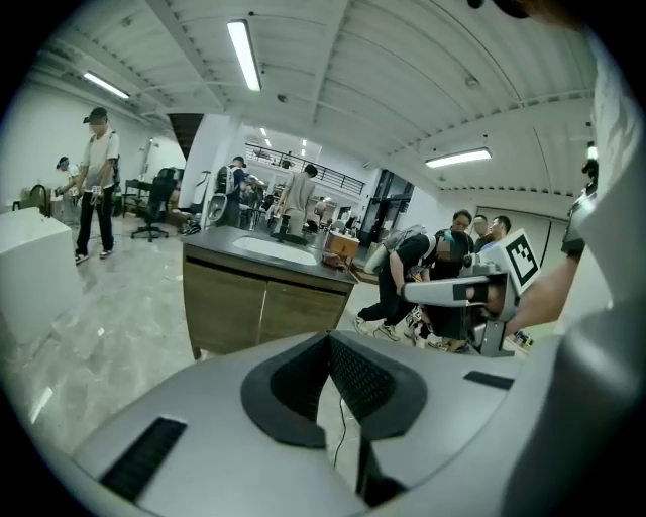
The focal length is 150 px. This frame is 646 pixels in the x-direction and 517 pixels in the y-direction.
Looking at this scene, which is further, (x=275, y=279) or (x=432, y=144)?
(x=432, y=144)

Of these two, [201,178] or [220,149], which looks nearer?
[220,149]

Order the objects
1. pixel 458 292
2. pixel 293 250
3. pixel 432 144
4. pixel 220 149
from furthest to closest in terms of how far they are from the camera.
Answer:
1. pixel 220 149
2. pixel 432 144
3. pixel 293 250
4. pixel 458 292

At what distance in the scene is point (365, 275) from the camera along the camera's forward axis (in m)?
3.34

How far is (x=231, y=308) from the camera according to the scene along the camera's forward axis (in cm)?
62.5

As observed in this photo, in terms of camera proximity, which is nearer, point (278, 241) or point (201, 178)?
point (278, 241)

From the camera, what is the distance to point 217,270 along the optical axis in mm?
561

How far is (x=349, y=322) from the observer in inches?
64.90

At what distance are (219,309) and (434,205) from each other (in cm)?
499.5

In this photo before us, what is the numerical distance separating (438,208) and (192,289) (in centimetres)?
499.4

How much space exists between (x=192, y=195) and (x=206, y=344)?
12.488ft

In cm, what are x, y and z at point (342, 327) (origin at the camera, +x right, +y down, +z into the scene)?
(18.3, 75.3, 152.1)

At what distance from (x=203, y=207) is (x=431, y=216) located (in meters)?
5.65

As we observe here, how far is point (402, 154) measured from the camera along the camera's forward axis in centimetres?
275.2

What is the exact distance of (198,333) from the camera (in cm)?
62.6

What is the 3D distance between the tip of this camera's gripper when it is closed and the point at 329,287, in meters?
0.59

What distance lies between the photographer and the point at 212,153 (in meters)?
2.59

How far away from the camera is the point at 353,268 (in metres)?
3.59

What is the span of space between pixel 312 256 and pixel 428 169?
12.012 ft

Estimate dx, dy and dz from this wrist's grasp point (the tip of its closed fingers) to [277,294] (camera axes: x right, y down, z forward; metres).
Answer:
(-0.223, 0.115, 0.542)

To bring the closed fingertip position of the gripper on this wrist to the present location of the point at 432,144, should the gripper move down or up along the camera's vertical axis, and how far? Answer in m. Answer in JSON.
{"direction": "up", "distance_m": 2.021}

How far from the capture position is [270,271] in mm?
610

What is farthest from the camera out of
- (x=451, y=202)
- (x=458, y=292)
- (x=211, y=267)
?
(x=451, y=202)

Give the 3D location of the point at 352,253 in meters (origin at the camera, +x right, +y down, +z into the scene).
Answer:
(0.597, -0.057, 3.283)

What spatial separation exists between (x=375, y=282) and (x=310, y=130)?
3690 mm

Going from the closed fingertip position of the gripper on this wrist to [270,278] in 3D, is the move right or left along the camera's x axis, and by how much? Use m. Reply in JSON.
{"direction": "left", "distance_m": 0.246}

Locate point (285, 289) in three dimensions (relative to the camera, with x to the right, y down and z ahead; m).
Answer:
(-0.177, 0.145, 0.653)
